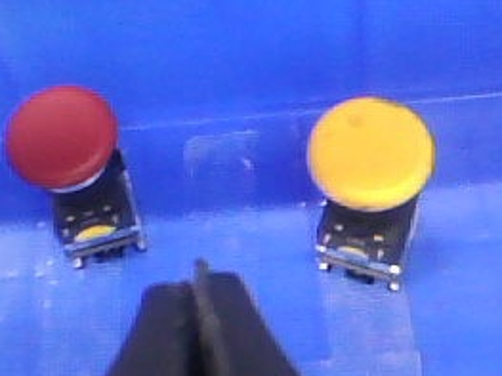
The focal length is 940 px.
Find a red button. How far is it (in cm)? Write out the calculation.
Position in the image: (62, 130)
Edge pixels: (6, 138), (115, 138)
Size in pixels = 115 - 6 = 109 px
Real size ~ 3.7 cm
Distance = focal length * real size / size in pixels = 940 * 3.7 / 109 = 31.9 cm
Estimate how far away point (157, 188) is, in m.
0.38
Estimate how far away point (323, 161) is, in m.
0.29
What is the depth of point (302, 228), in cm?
36.5
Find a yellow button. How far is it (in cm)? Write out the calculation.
Position in the image: (371, 146)
Edge pixels: (308, 154), (434, 154)
Size in pixels = 434 - 308 = 126 px
Real size ~ 3.8 cm
Distance = focal length * real size / size in pixels = 940 * 3.8 / 126 = 28.3 cm
